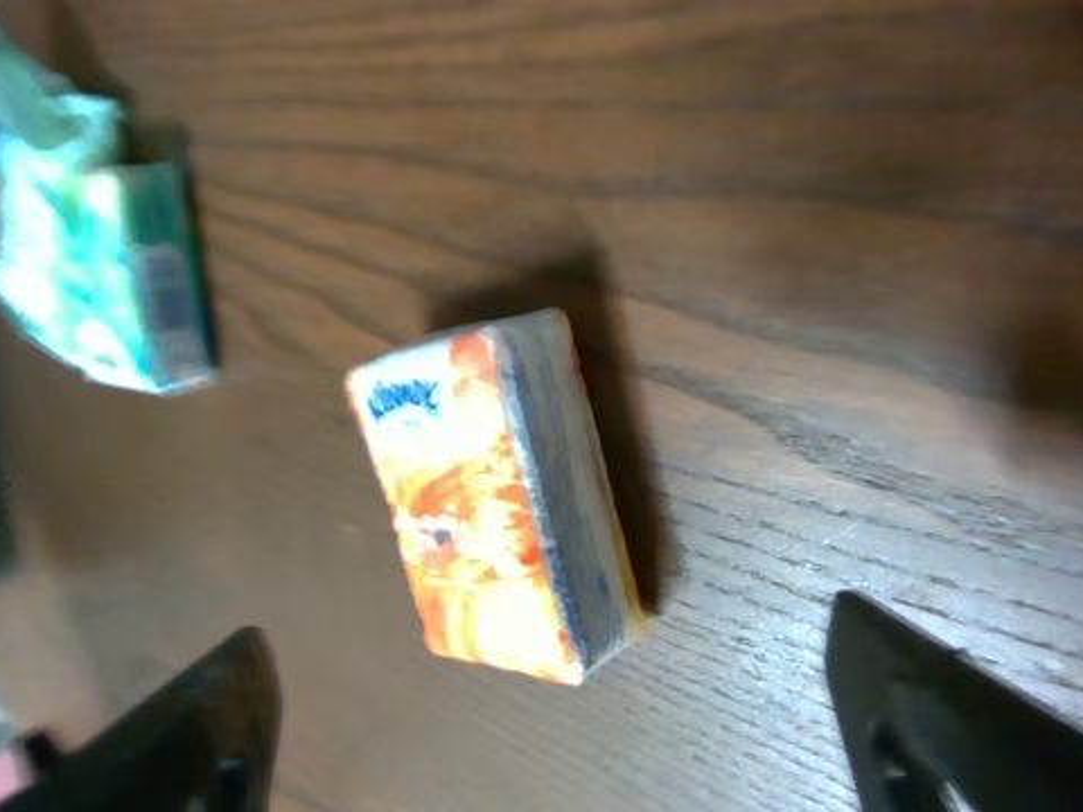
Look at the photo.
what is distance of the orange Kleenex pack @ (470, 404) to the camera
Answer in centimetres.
approx. 14.3 cm
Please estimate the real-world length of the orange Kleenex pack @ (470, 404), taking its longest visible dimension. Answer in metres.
approx. 0.073 m
